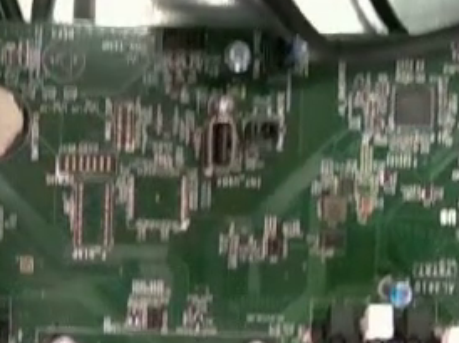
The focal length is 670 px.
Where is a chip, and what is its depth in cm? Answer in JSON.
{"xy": [414, 101], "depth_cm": 19.4}
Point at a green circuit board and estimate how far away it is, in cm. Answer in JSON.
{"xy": [165, 201], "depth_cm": 19.3}
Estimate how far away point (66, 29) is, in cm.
19.4
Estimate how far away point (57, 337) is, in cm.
19.1
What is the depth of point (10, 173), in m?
0.19
